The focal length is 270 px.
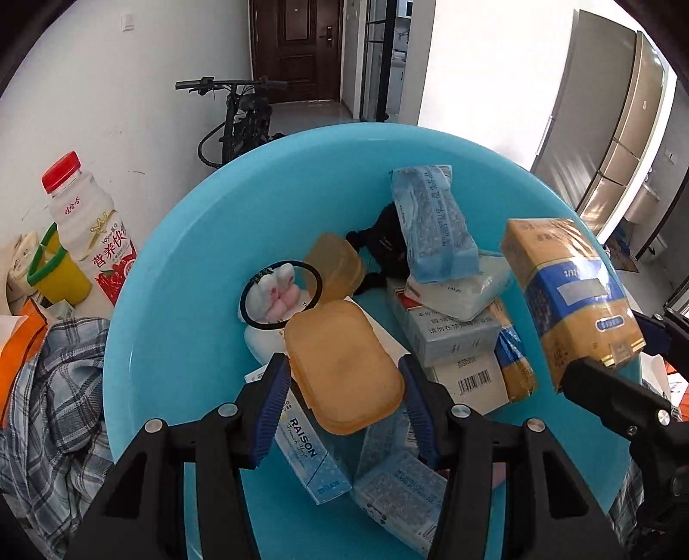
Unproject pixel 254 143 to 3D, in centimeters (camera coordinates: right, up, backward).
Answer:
(-50.6, 82.1, -124.9)

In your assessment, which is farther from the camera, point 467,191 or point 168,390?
point 467,191

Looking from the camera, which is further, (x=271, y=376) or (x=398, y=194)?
(x=398, y=194)

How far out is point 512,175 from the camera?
162mm

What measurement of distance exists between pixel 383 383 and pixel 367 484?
0.246ft

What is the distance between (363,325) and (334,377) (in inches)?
1.09

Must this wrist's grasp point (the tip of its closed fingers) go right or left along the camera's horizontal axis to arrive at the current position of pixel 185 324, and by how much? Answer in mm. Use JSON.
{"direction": "left", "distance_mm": 94}

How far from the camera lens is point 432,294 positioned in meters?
0.158

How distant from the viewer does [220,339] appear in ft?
0.530

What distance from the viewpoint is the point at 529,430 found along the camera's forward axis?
58mm

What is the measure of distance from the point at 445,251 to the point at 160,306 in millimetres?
163

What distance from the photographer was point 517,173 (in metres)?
0.160

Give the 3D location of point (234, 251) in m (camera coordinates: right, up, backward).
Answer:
(-0.071, 0.026, -0.160)

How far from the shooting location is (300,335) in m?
0.119

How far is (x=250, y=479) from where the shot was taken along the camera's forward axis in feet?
0.423

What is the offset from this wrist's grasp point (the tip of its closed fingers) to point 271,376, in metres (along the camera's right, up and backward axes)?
(-0.027, 0.004, 0.039)

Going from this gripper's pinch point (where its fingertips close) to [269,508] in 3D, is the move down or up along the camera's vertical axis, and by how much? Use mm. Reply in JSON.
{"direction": "down", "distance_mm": 97}

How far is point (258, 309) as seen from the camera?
0.164m

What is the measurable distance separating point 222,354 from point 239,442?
111 mm

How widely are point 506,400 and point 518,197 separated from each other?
0.498 feet

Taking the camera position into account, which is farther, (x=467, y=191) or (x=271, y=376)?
(x=467, y=191)

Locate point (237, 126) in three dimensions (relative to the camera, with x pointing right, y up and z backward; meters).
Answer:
(-0.537, 0.823, -1.064)

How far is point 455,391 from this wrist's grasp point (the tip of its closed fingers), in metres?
0.081

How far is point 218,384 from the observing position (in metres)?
0.153

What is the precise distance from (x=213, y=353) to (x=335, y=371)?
0.095 m
